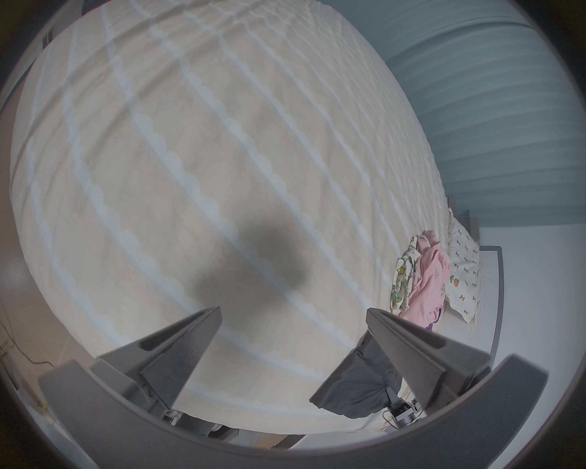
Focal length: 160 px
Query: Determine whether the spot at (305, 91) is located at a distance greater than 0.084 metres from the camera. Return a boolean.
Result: true
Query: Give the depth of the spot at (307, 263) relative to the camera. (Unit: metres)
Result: around 0.197 metres
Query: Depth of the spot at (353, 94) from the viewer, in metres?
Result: around 0.278 metres
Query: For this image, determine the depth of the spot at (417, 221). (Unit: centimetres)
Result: around 42.3 centimetres
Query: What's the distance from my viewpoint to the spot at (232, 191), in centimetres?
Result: around 15.0 centimetres
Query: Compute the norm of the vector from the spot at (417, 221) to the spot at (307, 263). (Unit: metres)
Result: around 0.449 metres
